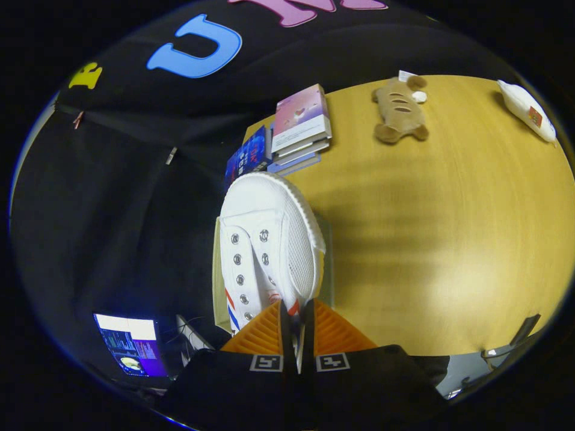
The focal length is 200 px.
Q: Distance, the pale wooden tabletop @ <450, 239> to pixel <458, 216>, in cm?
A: roughly 5.0 centimetres
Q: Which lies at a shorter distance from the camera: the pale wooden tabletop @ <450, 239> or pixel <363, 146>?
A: the pale wooden tabletop @ <450, 239>
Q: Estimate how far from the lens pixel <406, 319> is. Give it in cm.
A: roughly 27.3 centimetres
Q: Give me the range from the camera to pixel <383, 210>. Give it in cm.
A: roughly 36.8 centimetres
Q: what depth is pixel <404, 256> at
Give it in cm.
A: roughly 31.6 centimetres
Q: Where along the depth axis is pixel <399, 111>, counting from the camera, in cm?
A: roughly 31.6 centimetres
